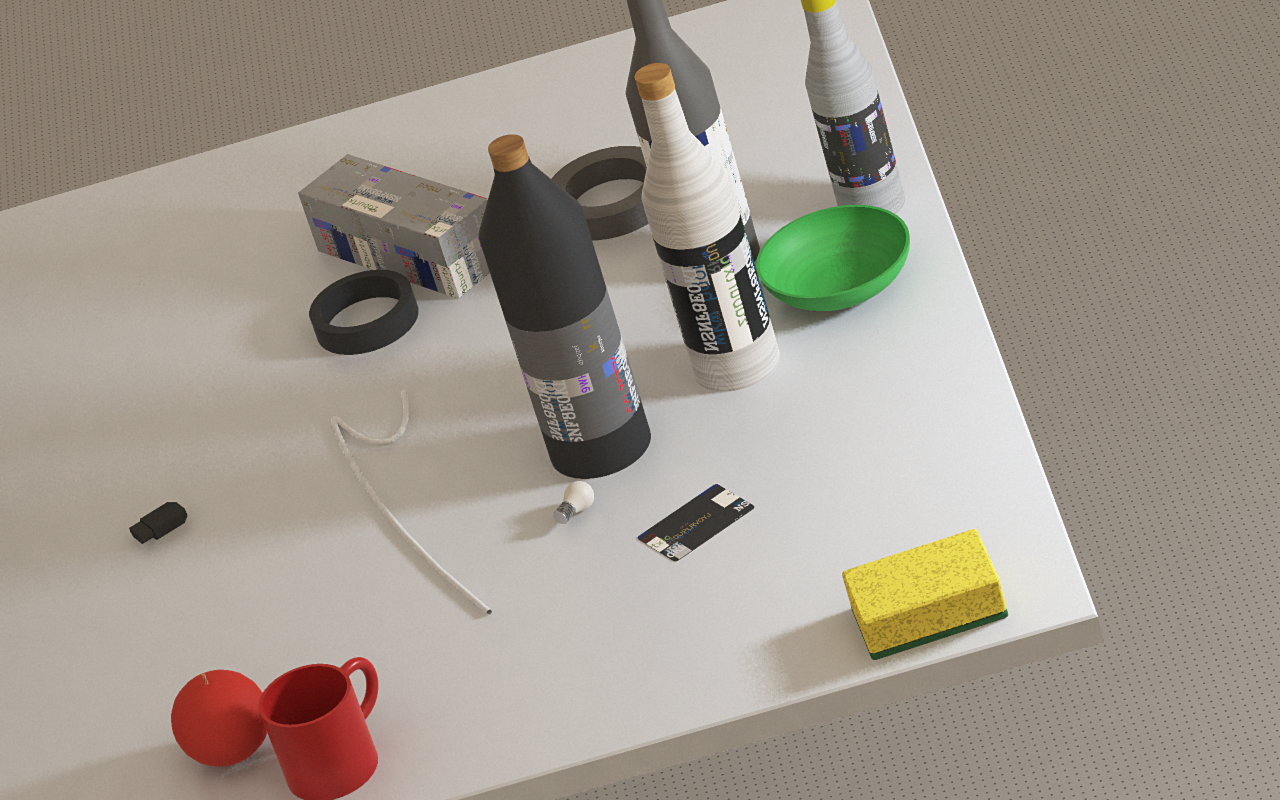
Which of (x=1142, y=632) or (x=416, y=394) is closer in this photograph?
(x=416, y=394)

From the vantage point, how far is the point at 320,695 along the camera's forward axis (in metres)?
3.62

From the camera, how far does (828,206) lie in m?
4.09

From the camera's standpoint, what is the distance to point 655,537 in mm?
3758

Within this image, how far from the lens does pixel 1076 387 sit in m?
5.28

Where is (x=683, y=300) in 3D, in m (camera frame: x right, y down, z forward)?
(0.037, -0.084, 3.853)

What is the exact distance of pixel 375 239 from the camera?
163.49 inches

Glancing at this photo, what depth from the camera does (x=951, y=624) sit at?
3557mm

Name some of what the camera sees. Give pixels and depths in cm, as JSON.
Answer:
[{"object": "bowl", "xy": [834, 257], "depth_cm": 401.3}, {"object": "bottle", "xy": [849, 114], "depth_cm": 398.3}]

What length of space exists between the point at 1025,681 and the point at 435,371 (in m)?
1.09

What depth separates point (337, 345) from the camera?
160.83 inches

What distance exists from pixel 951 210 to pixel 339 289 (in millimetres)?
1642

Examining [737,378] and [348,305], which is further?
[348,305]

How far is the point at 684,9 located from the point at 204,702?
270.9cm

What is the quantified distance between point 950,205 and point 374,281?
163.6 centimetres

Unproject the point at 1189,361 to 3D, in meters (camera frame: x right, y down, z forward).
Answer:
(0.631, -0.044, 5.271)

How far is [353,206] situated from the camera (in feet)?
13.63

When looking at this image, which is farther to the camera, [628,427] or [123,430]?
[123,430]
